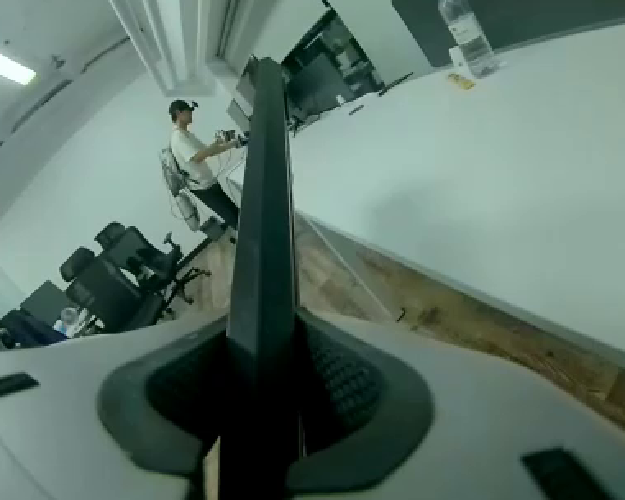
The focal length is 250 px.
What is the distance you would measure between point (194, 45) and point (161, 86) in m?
0.824

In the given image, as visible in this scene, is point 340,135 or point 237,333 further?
point 340,135

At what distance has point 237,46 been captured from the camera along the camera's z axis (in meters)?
1.764

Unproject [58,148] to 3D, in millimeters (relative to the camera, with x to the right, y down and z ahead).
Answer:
(-3755, -1276, 2325)

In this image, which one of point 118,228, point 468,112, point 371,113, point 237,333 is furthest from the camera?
point 118,228

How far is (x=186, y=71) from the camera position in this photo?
7.982 ft

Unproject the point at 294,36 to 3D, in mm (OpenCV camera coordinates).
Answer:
(-76, -1329, 1193)

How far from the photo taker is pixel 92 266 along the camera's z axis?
1.779m

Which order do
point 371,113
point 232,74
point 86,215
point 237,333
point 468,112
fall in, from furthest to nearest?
point 86,215, point 232,74, point 371,113, point 468,112, point 237,333

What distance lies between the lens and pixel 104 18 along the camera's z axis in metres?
1.659

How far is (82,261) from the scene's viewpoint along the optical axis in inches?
68.14

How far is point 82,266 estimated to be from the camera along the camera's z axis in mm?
1730

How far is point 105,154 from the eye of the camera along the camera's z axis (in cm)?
267.6

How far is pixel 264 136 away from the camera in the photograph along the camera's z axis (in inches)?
4.61

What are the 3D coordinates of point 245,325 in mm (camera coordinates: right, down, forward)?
(-23, 27, 87)

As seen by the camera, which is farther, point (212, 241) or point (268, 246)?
point (212, 241)

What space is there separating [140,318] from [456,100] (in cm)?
223.2

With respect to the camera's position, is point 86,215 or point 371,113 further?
point 86,215

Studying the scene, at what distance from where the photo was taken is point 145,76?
8.592 feet

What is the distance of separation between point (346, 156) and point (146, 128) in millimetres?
3666

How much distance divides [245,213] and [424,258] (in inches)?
9.06

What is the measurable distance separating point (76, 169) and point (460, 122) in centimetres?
436.0

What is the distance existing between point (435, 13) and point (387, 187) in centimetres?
50.7
